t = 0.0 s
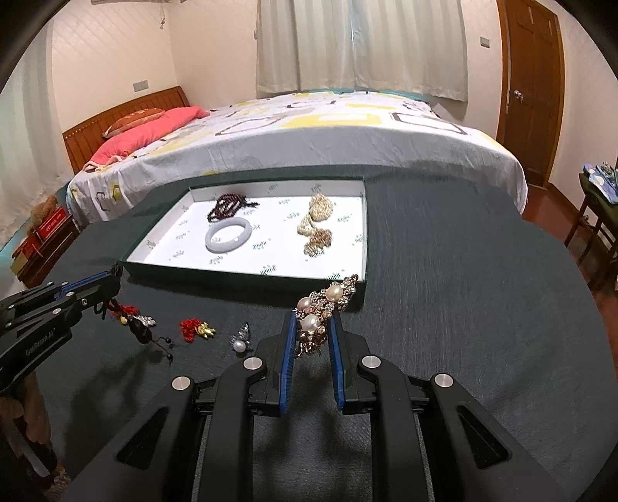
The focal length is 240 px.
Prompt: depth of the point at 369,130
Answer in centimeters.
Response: 45.6

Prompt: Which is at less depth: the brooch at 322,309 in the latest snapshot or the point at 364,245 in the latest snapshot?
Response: brooch at 322,309 in the latest snapshot

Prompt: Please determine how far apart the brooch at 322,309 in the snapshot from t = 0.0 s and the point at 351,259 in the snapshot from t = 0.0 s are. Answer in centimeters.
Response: 15.4

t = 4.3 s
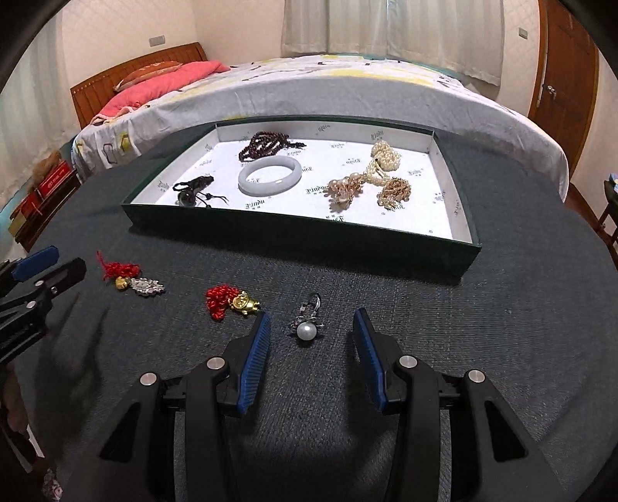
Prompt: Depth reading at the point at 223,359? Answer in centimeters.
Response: 7.8

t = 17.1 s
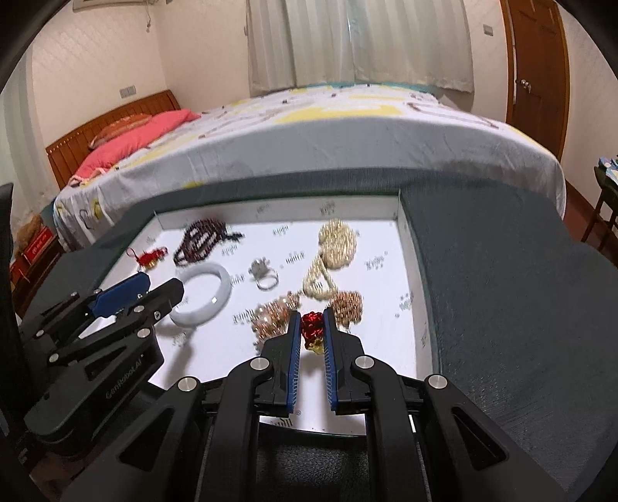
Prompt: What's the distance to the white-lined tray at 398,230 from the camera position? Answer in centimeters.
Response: 22.3

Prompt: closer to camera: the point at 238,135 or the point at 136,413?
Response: point at 136,413

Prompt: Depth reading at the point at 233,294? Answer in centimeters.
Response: 19.6

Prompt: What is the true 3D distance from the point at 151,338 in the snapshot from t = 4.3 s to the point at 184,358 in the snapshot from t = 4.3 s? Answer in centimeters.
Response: 3.4

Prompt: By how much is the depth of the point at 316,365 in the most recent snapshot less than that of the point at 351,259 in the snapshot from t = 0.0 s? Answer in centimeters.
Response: 12.0

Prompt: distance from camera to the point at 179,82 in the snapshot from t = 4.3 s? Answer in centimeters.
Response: 89.1

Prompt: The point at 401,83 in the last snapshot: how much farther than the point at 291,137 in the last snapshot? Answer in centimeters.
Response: 81.9

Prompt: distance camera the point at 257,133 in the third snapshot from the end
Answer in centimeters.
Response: 52.6

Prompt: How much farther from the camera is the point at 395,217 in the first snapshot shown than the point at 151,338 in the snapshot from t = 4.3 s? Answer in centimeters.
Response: 19.2

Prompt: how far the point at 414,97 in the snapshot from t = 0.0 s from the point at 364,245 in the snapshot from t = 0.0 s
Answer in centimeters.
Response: 174.6

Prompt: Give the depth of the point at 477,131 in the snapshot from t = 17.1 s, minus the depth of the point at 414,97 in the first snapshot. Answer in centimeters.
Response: -104.4

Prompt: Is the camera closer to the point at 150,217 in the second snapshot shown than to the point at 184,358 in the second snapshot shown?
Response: no

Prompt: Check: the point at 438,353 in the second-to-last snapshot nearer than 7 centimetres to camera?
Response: no

